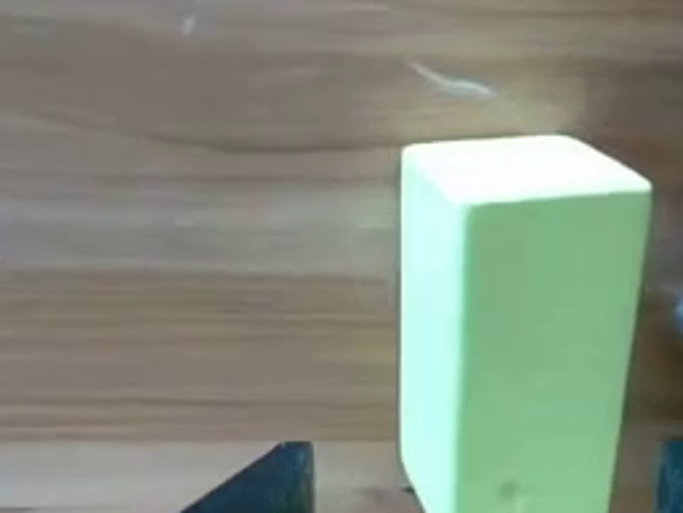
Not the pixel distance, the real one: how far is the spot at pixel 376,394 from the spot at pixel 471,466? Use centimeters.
3
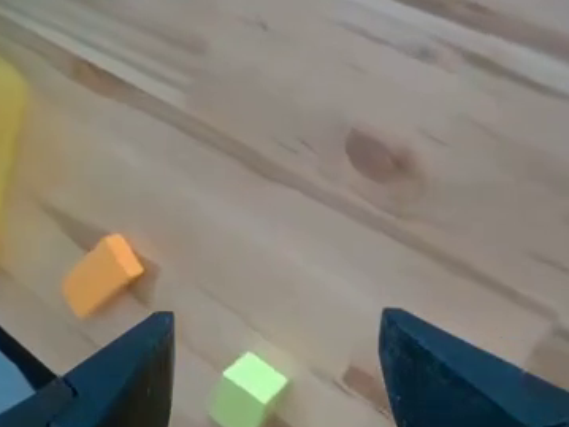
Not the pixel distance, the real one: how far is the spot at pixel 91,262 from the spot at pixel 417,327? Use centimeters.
27
